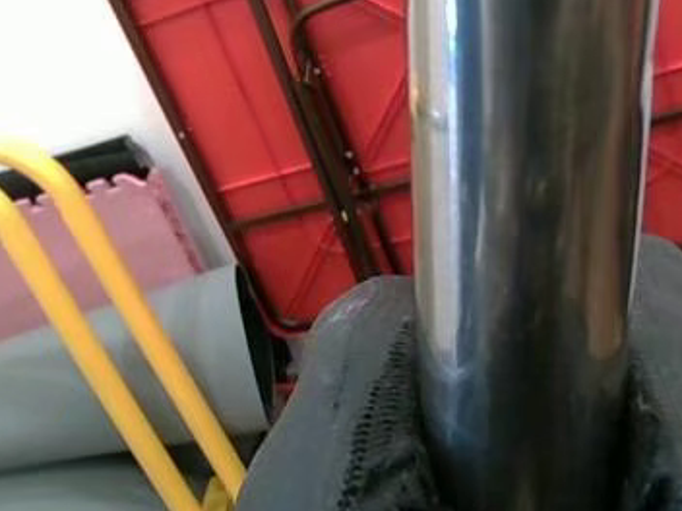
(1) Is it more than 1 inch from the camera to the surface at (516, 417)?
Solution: yes
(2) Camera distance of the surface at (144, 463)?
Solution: 1.193 meters or so.
